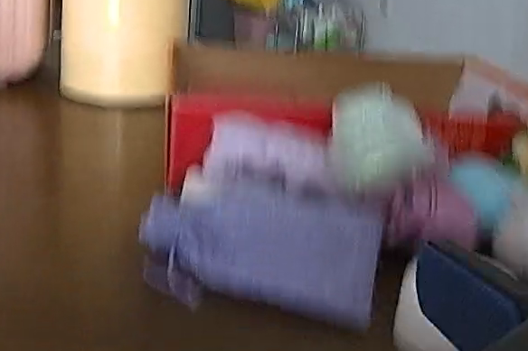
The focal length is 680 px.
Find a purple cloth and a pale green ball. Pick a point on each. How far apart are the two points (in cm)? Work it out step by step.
Purple cloth: at (262, 250), depth ≈ 35.4 cm
Pale green ball: at (374, 138), depth ≈ 39.8 cm
Gap in the image plane ≈ 9.1 cm
Depth gap = 39.8 - 35.4 = 4.4 cm
Distance = √(gap in the image plane² + depth gap²) = √(9.1² + 4.4²) = 10.1 cm
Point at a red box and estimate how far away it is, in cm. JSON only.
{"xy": [202, 116], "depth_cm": 46.7}
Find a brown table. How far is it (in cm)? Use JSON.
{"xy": [28, 197], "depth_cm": 45.8}
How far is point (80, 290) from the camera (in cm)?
34.7
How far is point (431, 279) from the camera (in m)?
0.131
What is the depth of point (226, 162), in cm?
42.4
